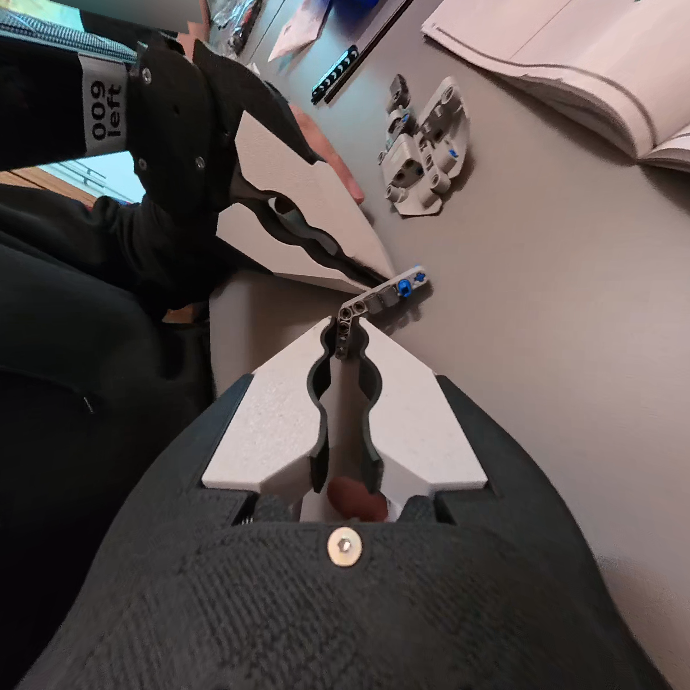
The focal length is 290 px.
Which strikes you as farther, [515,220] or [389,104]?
[389,104]

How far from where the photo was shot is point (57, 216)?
300 mm

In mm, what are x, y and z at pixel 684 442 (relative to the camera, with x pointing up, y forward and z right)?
(-26, 78, 92)

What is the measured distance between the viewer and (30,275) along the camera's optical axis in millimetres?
235

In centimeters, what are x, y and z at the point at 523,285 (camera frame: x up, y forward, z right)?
(2.4, 11.6, 7.2)

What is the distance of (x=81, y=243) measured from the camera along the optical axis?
0.983ft

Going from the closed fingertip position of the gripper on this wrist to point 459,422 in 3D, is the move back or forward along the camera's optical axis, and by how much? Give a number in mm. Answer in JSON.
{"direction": "back", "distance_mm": 75}

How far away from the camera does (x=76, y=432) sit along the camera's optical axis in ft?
0.676

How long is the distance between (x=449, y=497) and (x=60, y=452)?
25.8 cm

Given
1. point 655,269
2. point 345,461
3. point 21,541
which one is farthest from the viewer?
point 21,541

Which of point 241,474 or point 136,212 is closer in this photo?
point 241,474

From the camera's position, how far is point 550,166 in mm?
123

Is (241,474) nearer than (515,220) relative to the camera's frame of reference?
Yes

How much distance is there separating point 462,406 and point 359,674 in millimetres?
60

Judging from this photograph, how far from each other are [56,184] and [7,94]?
813 millimetres

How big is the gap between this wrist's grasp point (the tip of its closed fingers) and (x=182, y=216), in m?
0.114

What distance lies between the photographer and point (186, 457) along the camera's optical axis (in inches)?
2.69

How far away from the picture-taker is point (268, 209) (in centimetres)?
16.2

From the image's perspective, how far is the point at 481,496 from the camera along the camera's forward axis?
0.061m

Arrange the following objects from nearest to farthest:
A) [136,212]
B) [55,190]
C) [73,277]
[73,277] → [136,212] → [55,190]

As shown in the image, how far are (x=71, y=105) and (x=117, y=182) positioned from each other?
4681 mm

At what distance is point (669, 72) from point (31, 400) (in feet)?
1.178

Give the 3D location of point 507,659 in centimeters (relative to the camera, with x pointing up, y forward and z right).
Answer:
(-4.2, 3.9, 2.2)

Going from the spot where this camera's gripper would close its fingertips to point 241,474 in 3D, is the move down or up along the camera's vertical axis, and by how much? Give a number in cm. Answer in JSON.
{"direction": "down", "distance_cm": 4.3}

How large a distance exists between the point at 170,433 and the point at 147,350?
86mm

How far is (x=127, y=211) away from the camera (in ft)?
1.047

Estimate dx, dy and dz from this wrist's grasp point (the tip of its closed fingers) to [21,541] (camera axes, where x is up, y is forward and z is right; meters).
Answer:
(-0.128, 0.015, -0.188)
